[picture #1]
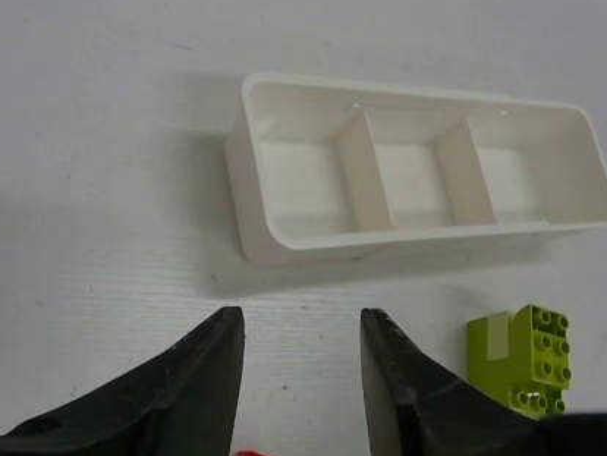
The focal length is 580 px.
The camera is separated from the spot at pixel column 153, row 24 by 36 cm.
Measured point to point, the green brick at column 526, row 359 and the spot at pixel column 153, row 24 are 30 cm apart.
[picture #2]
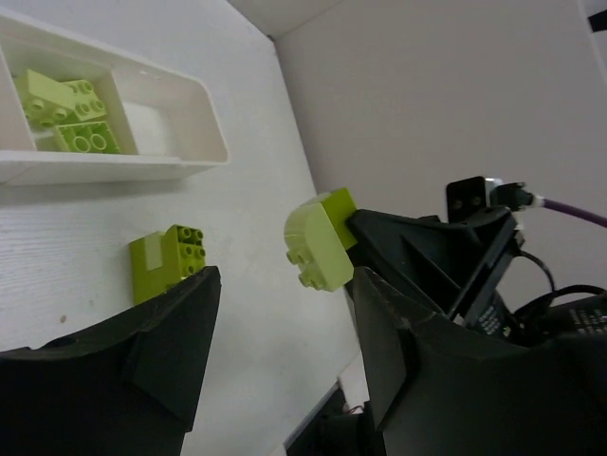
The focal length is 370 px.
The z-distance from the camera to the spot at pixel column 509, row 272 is 68 cm.
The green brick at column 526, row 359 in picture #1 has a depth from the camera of 33 cm.
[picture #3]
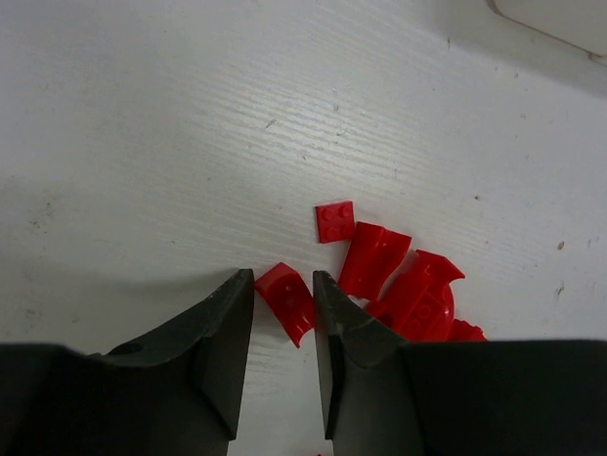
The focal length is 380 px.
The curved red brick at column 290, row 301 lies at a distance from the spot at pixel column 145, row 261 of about 6 cm.
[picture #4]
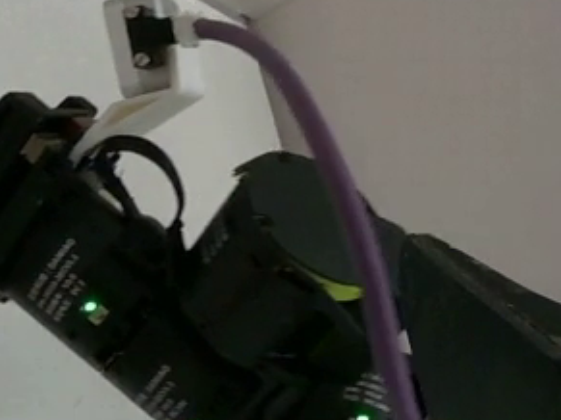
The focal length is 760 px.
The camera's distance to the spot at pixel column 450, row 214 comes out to 87 cm.
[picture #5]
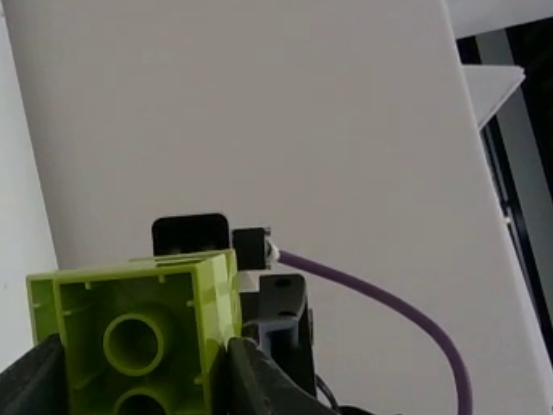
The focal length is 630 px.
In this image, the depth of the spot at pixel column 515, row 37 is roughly 417 cm.
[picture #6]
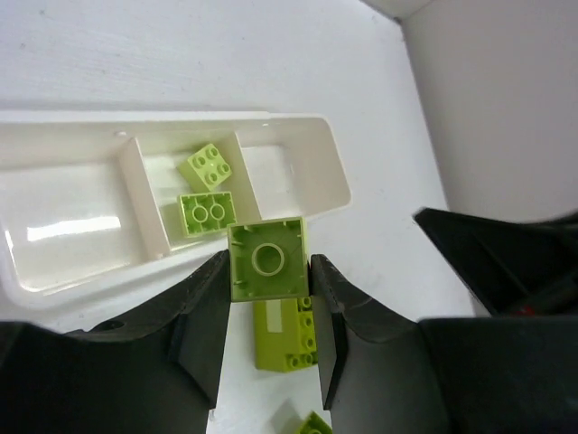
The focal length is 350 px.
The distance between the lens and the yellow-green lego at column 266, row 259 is 14 cm.
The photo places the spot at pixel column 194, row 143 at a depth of 28 cm.
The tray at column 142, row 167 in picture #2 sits 30 cm from the camera.
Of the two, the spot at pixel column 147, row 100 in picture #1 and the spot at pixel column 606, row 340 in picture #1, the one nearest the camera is the spot at pixel column 147, row 100 in picture #1.
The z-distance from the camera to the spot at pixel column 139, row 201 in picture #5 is 80 cm.
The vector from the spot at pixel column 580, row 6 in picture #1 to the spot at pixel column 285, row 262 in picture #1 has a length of 48 cm.
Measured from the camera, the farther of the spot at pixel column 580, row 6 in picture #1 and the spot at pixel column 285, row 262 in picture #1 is the spot at pixel column 580, row 6 in picture #1.
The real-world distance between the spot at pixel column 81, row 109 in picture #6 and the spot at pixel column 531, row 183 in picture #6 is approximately 68 cm.
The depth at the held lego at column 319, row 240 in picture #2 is 20 cm.
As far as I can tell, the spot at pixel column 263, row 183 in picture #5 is 81 cm from the camera.
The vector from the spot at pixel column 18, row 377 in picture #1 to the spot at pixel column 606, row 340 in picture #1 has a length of 42 cm.
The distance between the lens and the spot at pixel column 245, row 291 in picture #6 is 14 cm.
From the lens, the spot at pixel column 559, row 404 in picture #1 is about 35 cm away.
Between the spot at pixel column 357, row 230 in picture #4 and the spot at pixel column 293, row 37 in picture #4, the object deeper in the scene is the spot at pixel column 293, row 37 in picture #4.
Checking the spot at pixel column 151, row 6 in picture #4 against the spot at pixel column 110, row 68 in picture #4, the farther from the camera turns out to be the spot at pixel column 110, row 68 in picture #4.
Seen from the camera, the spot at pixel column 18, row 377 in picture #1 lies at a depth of 26 cm.
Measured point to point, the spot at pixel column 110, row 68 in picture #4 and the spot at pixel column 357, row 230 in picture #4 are 50 cm apart.
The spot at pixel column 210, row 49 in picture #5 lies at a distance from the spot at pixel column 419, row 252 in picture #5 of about 37 cm.
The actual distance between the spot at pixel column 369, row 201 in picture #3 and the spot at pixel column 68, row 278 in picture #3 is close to 12 cm.
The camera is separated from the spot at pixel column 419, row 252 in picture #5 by 81 cm.
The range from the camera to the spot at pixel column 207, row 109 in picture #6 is 33 cm.
